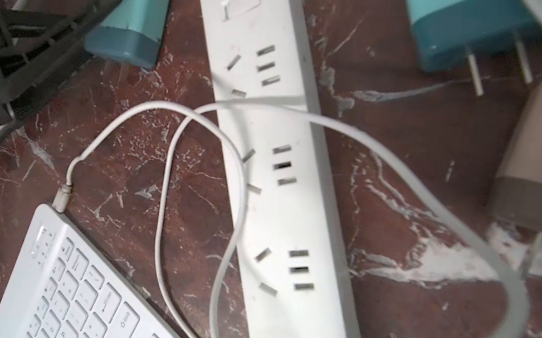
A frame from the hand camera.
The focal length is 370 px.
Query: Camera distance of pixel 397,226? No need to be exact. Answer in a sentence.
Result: The camera is separated from pixel 397,226 by 177 millimetres.
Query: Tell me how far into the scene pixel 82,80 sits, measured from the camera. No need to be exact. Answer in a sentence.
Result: Pixel 82,80 has a depth from the camera of 239 millimetres.
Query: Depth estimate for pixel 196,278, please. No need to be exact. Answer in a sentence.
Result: The camera sees pixel 196,278 at a depth of 205 millimetres.
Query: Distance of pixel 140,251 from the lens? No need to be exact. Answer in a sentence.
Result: From where the picture was taken, pixel 140,251 is about 218 millimetres away.
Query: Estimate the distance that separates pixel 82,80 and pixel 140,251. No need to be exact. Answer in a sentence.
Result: Pixel 82,80 and pixel 140,251 sit about 119 millimetres from each other.
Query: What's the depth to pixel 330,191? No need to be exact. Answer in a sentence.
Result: The camera's distance to pixel 330,191 comes out to 175 millimetres.
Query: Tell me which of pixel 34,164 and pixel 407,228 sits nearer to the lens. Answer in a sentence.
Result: When pixel 34,164 and pixel 407,228 are compared by distance to the camera, the closer is pixel 407,228.
